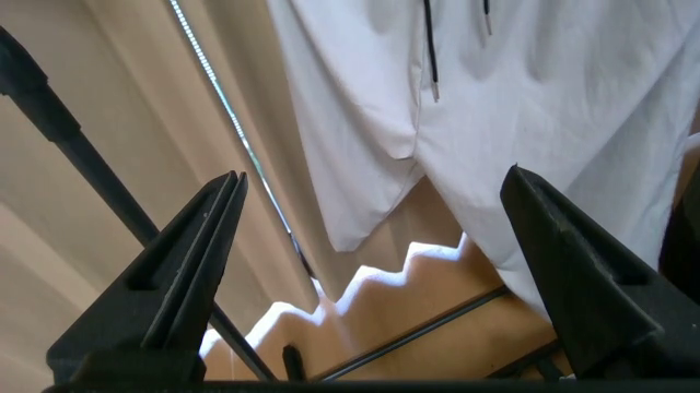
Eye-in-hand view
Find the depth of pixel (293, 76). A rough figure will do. around 0.49 meters
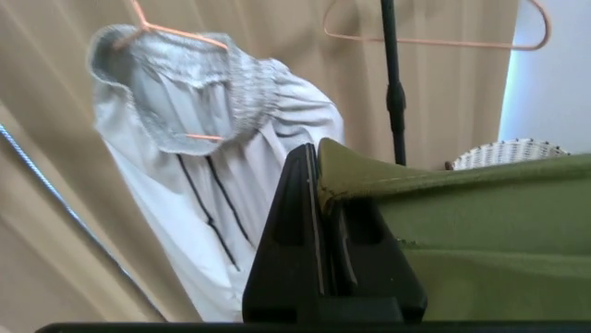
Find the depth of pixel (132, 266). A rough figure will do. around 0.71 meters
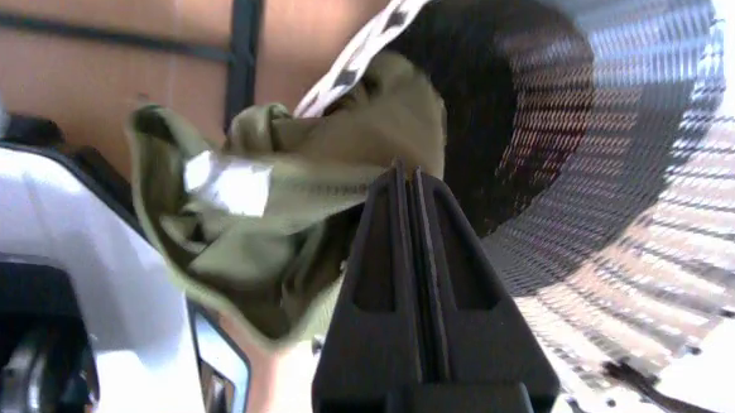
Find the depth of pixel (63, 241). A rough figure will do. around 0.36 meters
